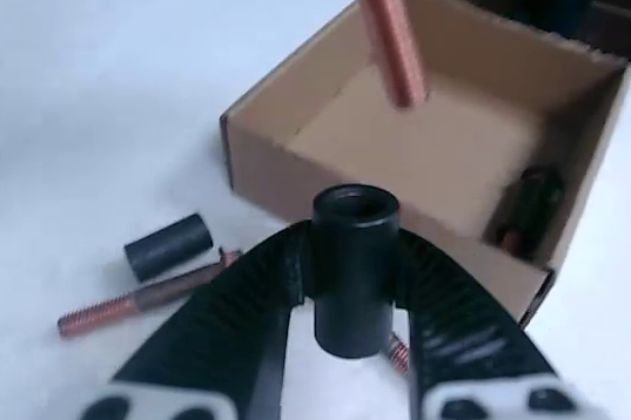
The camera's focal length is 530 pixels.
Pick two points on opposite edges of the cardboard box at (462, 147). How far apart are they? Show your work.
True span ≈ 16.6 cm
Opposite edges: (270, 73), (587, 196)
Span in the image = √((587 - 270)² + (196 - 73)²) = 340 px
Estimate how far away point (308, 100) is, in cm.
31.9
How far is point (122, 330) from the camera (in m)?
0.23
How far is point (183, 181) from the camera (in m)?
0.28
